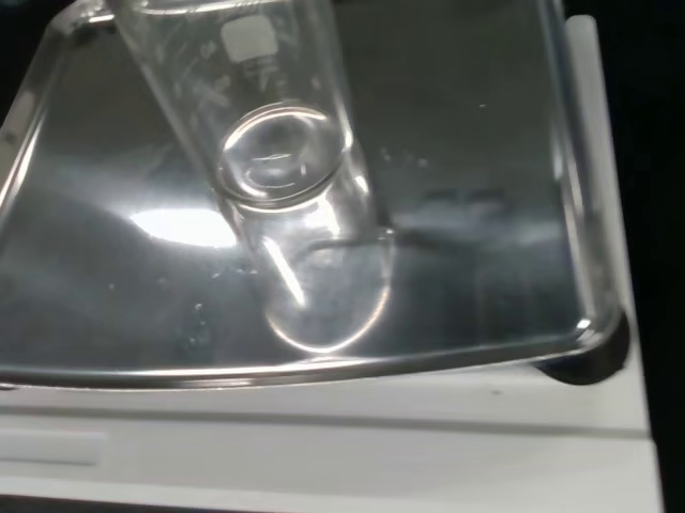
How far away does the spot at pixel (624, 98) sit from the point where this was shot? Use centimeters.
28.6 cm
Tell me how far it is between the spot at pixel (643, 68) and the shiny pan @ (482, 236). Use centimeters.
16.8 cm
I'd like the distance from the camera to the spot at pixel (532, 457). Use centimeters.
15.8 cm
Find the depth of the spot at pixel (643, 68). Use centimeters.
29.4 cm
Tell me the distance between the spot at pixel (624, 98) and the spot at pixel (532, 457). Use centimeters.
18.9 cm
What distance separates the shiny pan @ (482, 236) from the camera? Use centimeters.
18.0 cm
